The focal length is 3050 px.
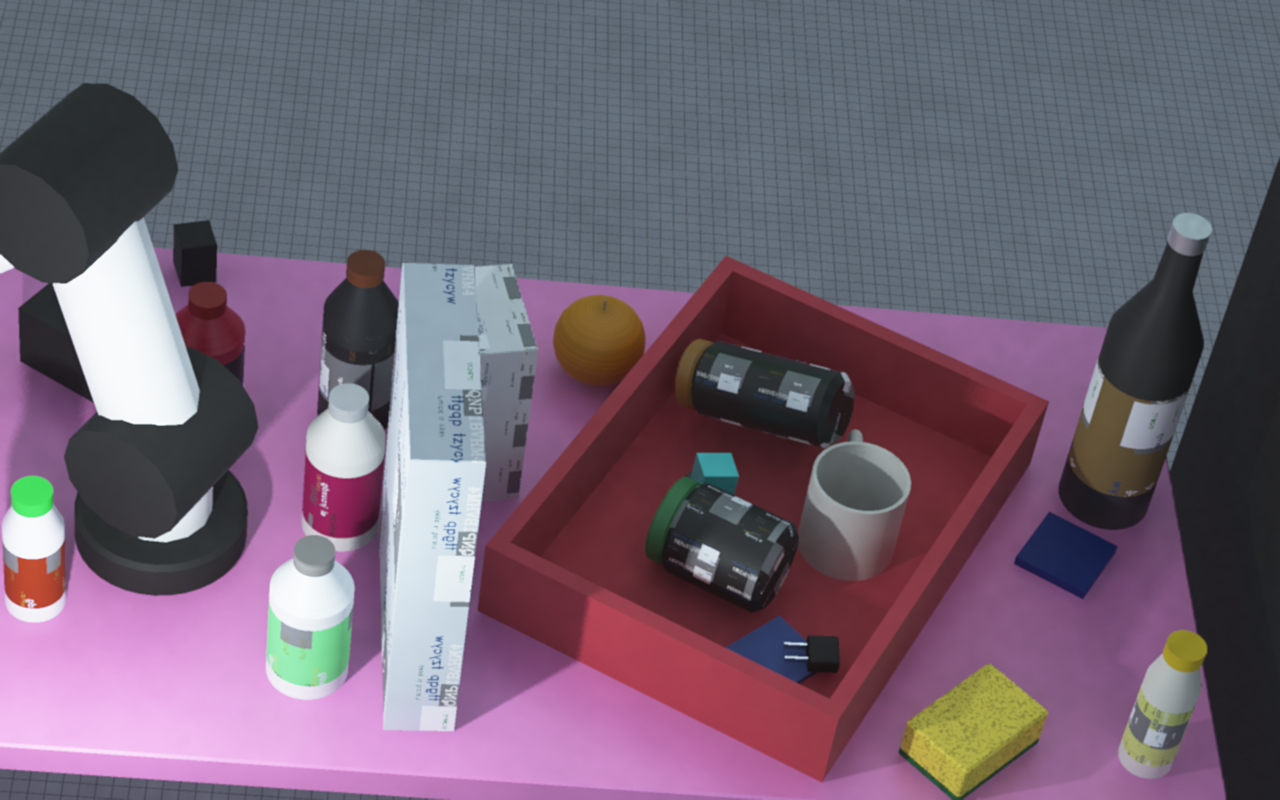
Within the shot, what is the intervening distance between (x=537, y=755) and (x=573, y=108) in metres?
1.658

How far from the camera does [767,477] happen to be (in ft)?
8.172

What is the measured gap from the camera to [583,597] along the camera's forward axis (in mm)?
2284

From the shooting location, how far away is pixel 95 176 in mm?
2116

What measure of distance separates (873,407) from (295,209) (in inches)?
48.27

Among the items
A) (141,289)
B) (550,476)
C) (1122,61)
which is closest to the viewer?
(141,289)

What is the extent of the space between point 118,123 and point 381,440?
1.107 ft

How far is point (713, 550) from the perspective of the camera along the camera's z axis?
2.342m

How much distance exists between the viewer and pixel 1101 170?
3.836 m

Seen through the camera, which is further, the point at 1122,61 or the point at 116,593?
the point at 1122,61

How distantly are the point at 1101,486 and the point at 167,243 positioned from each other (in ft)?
4.707

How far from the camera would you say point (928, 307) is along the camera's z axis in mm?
3615

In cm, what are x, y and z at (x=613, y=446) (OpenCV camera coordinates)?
(-2.1, 3.7, 245.4)

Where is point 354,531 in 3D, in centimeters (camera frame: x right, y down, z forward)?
(-22.2, 10.2, 237.0)

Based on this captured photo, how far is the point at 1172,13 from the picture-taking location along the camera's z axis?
408.9 cm

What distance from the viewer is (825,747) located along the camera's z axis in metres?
2.251
